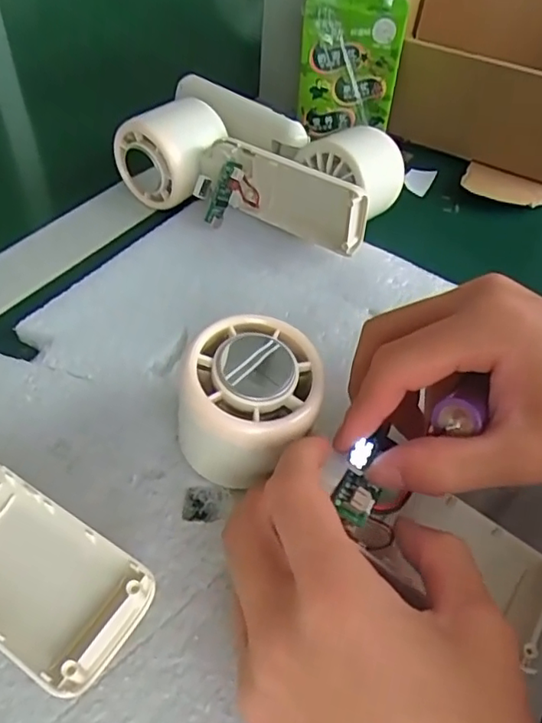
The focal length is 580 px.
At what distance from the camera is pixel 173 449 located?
259 millimetres

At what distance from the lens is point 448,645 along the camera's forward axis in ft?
0.523

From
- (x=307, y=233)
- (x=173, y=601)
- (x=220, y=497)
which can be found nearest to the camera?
(x=173, y=601)

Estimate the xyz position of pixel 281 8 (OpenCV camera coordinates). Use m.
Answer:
(0.008, -0.267, 0.439)

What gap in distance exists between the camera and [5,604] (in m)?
0.196

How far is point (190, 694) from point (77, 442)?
4.47 inches

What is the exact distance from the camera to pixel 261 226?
362mm

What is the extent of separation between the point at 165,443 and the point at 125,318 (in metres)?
0.079

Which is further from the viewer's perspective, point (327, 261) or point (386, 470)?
point (327, 261)

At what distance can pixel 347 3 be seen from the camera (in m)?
0.360

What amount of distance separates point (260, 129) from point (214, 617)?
0.291 m

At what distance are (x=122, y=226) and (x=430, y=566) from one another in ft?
0.932

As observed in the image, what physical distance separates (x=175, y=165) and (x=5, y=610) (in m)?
0.256

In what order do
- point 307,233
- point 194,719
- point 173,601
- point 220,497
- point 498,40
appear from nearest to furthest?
point 194,719, point 173,601, point 220,497, point 307,233, point 498,40

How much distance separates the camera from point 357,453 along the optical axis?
21.6cm

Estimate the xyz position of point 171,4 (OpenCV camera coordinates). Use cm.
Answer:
(-26.1, -93.2, 151.5)

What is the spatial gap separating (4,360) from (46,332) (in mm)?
24

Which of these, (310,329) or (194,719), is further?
(310,329)

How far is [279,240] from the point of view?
1.167ft

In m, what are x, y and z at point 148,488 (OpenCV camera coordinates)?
(-0.052, 0.054, 0.247)

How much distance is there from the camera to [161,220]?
1.192ft

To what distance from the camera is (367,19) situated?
35.9 cm

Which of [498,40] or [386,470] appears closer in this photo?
[386,470]
